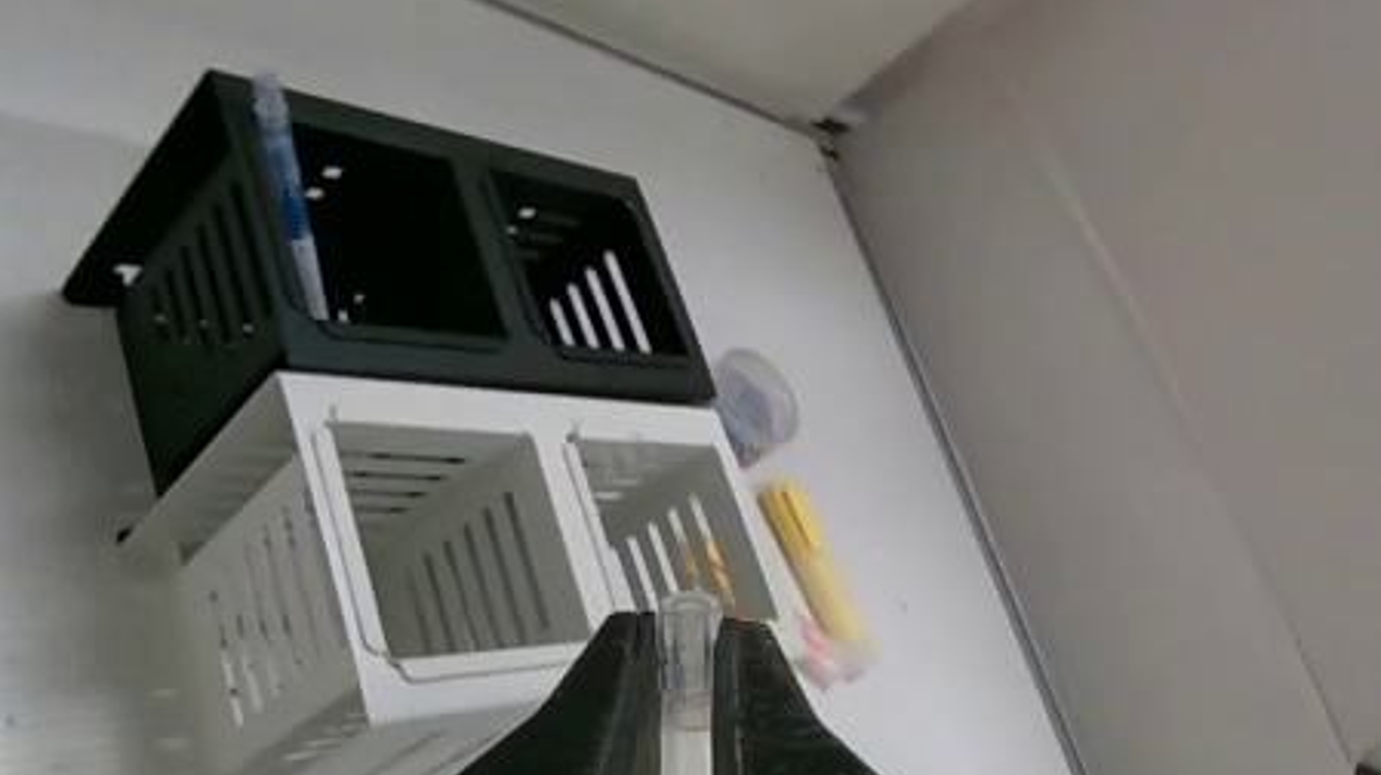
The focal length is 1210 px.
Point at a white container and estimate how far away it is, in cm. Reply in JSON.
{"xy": [342, 616], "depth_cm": 32.0}
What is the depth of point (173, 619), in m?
0.418
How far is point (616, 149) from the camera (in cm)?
75.8
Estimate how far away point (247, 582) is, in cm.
36.6
